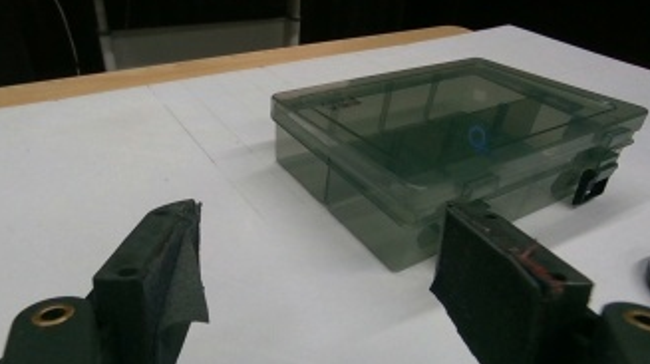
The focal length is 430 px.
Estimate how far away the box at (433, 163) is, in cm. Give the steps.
True size ≈ 20.8 cm
Edge pixels: (306, 187), (638, 126)
Apparent size = √((638 - 306)² + (187 - 126)²) = 338 px
Depth = focal length × true size / apparent size = 430 × 20.8 / 338 = 26.5 cm
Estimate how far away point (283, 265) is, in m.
0.22
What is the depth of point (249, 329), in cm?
19.0
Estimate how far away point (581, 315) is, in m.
0.07
